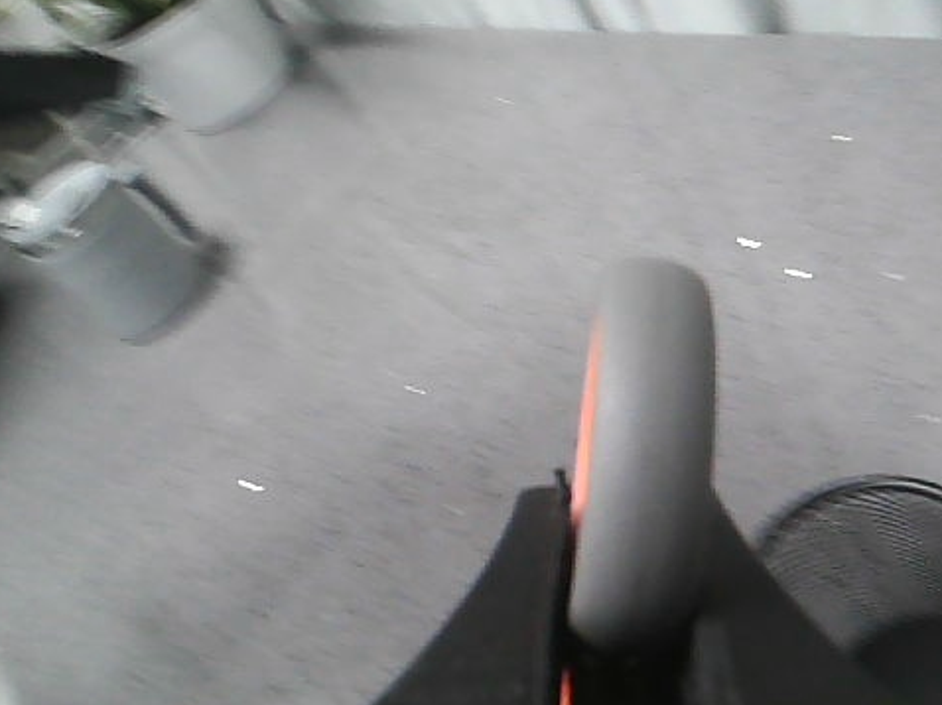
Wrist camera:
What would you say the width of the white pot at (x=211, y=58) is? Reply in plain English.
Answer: Just about 0.145m.
